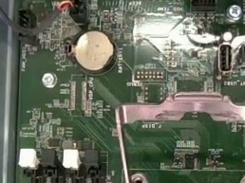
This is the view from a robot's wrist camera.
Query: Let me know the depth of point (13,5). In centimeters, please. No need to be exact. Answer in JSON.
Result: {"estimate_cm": 20}
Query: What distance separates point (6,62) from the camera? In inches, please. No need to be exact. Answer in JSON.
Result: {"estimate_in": 8}
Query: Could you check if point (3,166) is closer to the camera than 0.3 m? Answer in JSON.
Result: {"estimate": true}
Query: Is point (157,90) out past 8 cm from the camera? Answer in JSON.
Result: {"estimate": true}
